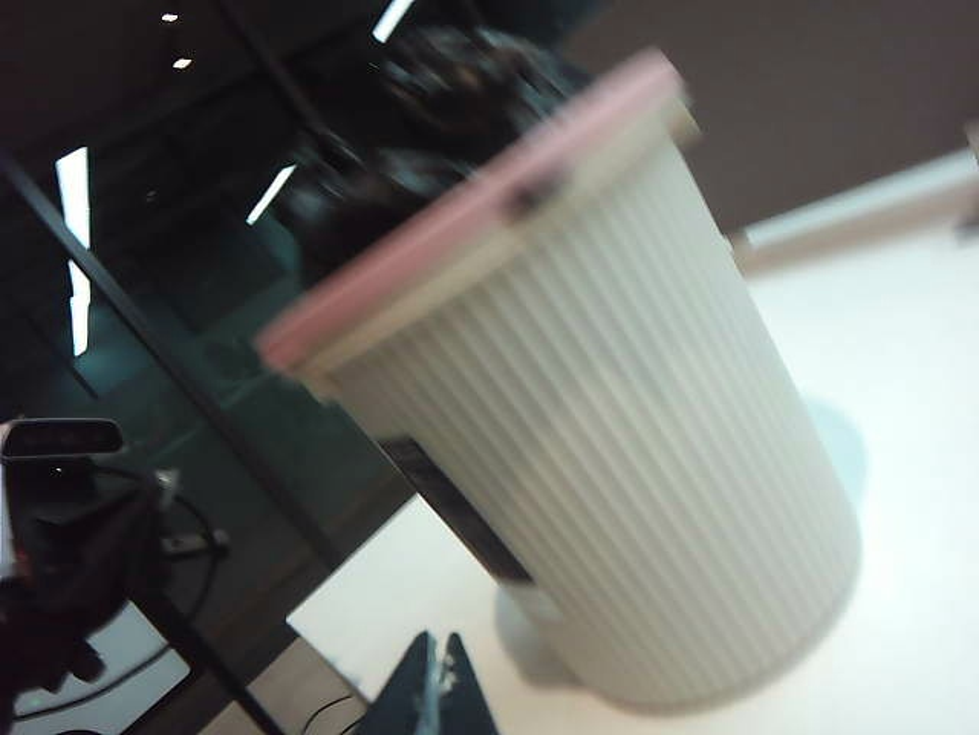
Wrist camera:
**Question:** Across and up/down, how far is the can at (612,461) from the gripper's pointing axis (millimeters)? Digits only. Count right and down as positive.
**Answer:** [56, 114]

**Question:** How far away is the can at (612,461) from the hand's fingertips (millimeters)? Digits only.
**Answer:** 219

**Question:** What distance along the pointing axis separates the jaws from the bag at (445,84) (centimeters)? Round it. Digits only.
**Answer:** 29

